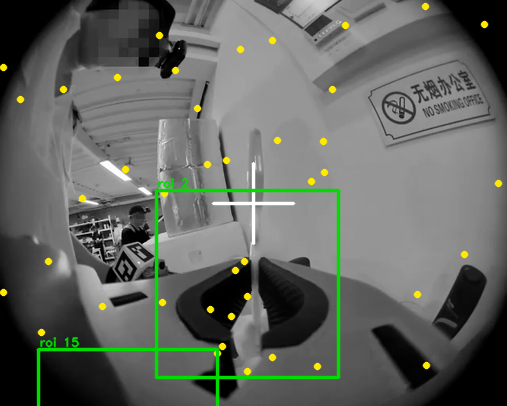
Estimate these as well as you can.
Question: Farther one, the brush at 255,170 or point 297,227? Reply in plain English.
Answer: Comparing point 297,227 and the brush at 255,170, the more distant object is point 297,227.

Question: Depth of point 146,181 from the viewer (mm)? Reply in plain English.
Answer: The distance between the lens and point 146,181 is 3511 mm.

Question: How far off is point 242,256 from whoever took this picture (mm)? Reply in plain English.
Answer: The distance between the lens and point 242,256 is 571 mm.

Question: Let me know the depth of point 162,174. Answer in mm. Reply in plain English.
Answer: From the viewpoint of this photo, point 162,174 is 516 mm away.

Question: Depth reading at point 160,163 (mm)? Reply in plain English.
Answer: The distance between the camera and point 160,163 comes out to 514 mm.

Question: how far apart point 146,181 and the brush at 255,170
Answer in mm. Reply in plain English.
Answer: Between point 146,181 and the brush at 255,170, the distance is 5326 mm.

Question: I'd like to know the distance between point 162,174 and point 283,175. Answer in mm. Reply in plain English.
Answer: In the real scene, point 162,174 and point 283,175 are separated by 583 mm, point to point.

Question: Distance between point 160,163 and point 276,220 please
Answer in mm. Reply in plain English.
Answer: The distance from point 160,163 to point 276,220 is 633 mm.

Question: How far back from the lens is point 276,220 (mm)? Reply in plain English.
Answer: Point 276,220 appears at a camera distance of 411 mm.

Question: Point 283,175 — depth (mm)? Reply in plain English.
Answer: The distance between the lens and point 283,175 is 358 mm.

